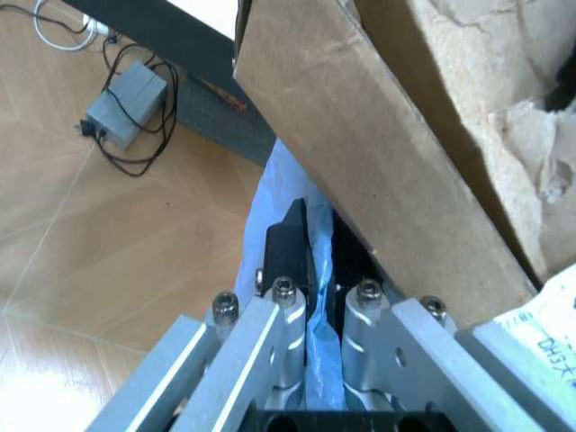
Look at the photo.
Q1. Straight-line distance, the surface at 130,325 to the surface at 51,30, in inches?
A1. 32.6

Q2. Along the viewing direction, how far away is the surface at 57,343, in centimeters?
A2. 69.1

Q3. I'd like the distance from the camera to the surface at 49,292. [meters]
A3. 0.722

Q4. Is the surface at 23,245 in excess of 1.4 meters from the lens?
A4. No

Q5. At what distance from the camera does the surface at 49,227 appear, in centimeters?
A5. 77.2

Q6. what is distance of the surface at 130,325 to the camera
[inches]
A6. 30.2

